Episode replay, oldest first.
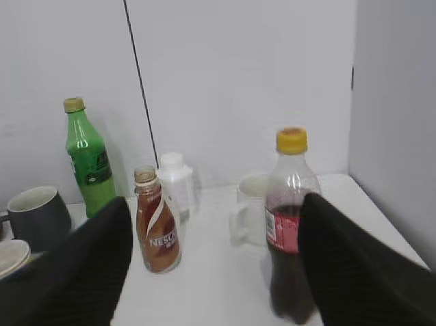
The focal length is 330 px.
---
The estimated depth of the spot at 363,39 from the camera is 57.9 centimetres.
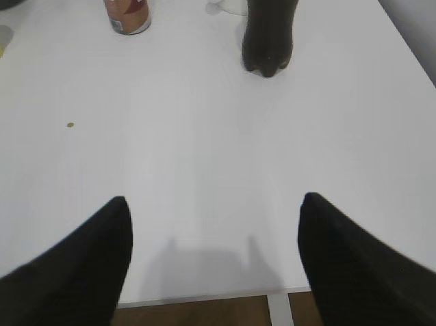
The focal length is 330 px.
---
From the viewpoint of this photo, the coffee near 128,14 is 41.1 centimetres away.
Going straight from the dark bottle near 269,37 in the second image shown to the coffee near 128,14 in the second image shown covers 19.0 centimetres.
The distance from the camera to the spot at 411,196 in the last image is 29.0 centimetres.
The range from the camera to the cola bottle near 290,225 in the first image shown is 36.0 centimetres.
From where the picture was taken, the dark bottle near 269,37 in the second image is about 33.0 centimetres away.
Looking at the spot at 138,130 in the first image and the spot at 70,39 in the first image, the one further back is the spot at 138,130 in the first image.
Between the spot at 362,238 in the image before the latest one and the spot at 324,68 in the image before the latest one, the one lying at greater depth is the spot at 324,68 in the image before the latest one.
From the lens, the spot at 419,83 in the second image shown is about 36.9 centimetres away.
